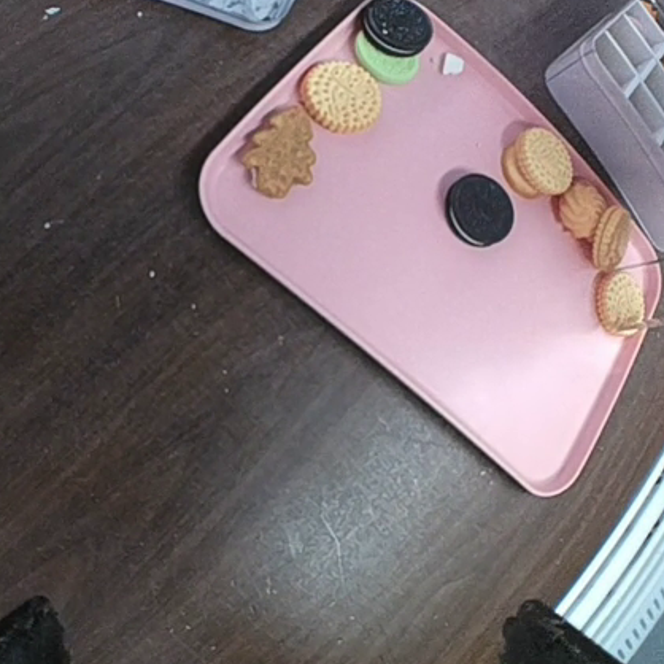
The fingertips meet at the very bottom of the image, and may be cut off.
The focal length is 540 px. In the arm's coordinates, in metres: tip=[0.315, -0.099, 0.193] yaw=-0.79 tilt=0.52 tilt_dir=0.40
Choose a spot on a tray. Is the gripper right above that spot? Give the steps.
Tray: at (490, 332)
Spot straight below the gripper: (210, 481)
Error right in the image: about 0.169 m
Error up in the image: about 0.084 m
Image right, in the arm's axes = (cos(yaw), sin(yaw)) = (cos(-0.79), sin(-0.79)) = (0.704, -0.710)
Image up, in the arm's axes = (-sin(yaw), cos(yaw)) = (0.710, 0.704)
Move = error right * image right + error up * image up = 0.169 * (0.704, -0.710) + 0.084 * (0.710, 0.704) = (0.179, -0.061) m
Goal = tip + move = (0.315, -0.099) + (0.179, -0.061) = (0.494, -0.160) m
Length of the move = sqrt(0.179^2 + (-0.061)^2) = 0.189 m
Lined up (within 0.02 m)? 0.189 >= 0.02, so no
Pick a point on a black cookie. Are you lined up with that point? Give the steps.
Black cookie: at (397, 26)
Spot straight below the gripper: (210, 481)
Error right in the image: about 0.104 m
Error up in the image: about 0.274 m
Image right, in the arm's axes = (cos(yaw), sin(yaw)) = (cos(-0.79), sin(-0.79)) = (0.704, -0.710)
Image up, in the arm's axes = (-sin(yaw), cos(yaw)) = (0.710, 0.704)
Move = error right * image right + error up * image up = 0.104 * (0.704, -0.710) + 0.274 * (0.710, 0.704) = (0.268, 0.119) m
Goal = tip + move = (0.315, -0.099) + (0.268, 0.119) = (0.583, 0.020) m
Length of the move = sqrt(0.268^2 + 0.119^2) = 0.293 m
Lined up (within 0.02 m)? 0.293 >= 0.02, so no
